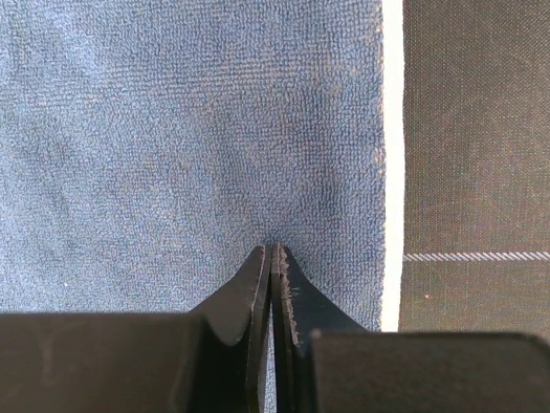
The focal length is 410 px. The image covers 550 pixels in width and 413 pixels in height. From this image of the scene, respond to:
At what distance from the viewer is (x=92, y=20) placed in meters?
0.139

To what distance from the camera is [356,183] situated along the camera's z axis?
0.139 meters

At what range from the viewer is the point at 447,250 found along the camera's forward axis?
0.139 metres

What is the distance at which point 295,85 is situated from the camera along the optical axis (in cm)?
13.3

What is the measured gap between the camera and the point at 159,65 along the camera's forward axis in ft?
0.457

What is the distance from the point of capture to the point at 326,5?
0.124m

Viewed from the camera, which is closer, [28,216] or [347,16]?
[347,16]

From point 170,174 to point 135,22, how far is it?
52 millimetres

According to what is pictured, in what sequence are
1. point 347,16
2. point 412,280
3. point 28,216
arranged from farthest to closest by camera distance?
point 28,216 > point 412,280 > point 347,16

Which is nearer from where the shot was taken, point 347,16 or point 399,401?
point 399,401

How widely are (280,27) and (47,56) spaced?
84 mm

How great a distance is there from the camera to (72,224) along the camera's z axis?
16.4cm

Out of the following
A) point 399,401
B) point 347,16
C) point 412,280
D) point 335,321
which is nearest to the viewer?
point 399,401

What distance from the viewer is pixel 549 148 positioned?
0.123m

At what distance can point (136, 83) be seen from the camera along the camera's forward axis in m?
0.143

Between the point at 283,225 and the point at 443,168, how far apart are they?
5.7 centimetres

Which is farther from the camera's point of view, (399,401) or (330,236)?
(330,236)

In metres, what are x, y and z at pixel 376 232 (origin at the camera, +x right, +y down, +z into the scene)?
(0.035, 0.009, 0.142)

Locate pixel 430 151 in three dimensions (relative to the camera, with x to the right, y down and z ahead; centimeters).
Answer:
(5.0, -1.8, 13.1)

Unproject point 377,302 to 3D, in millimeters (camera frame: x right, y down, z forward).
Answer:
(38, 35, 149)

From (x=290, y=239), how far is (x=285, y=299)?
0.049 m

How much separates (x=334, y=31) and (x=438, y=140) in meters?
0.047

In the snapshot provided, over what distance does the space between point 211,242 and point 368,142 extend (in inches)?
2.67
